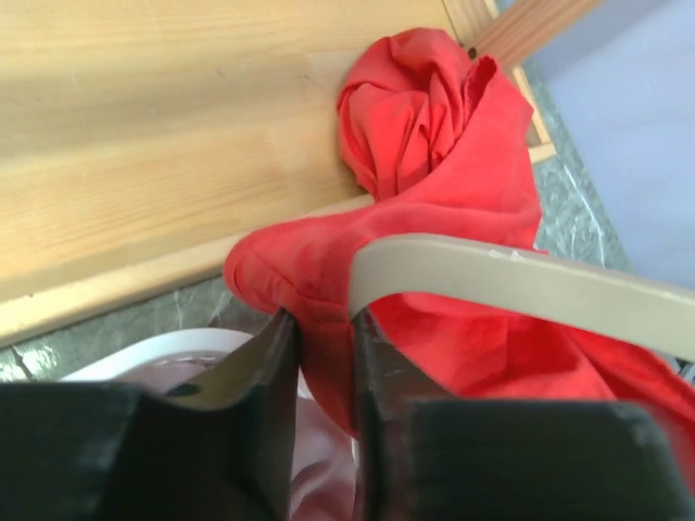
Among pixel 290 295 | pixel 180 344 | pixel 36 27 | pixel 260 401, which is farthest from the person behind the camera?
pixel 36 27

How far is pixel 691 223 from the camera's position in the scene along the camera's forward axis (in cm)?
50.1

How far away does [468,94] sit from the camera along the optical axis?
1.019 feet

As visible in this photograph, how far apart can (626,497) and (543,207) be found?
50.9 cm

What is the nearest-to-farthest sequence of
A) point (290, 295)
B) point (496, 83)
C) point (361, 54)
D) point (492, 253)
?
point (492, 253), point (290, 295), point (496, 83), point (361, 54)

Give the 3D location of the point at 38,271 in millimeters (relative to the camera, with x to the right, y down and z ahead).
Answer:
(-180, 5, 246)

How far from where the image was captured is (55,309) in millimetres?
207

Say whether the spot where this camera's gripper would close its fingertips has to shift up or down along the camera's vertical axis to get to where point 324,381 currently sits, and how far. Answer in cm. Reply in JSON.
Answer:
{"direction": "down", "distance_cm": 2.2}

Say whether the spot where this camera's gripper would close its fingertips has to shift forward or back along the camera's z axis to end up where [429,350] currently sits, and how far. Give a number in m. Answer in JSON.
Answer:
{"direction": "forward", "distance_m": 0.061}

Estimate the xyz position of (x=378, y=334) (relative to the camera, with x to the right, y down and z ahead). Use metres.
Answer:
(0.008, 0.019, 0.111)

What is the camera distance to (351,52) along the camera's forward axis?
391 mm

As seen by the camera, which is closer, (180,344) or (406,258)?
(406,258)

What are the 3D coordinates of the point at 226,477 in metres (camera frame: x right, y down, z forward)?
(-0.018, 0.032, 0.063)

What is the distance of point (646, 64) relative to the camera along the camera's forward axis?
0.476 metres

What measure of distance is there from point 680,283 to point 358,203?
47.6 cm

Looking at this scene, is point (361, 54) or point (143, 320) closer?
point (143, 320)

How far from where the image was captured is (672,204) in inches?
19.92

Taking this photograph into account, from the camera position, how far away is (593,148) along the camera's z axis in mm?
540

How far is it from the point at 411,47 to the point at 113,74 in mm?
224

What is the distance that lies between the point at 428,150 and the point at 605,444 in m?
0.285

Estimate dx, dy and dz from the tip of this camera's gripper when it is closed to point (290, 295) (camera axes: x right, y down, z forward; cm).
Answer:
(-1.3, -0.7, -0.4)

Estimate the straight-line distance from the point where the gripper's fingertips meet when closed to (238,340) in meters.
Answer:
0.083

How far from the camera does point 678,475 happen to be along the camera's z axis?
30 mm

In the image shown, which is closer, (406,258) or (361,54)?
(406,258)

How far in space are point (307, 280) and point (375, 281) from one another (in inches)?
1.04

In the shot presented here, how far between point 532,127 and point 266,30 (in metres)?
0.272

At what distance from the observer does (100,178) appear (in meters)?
0.271
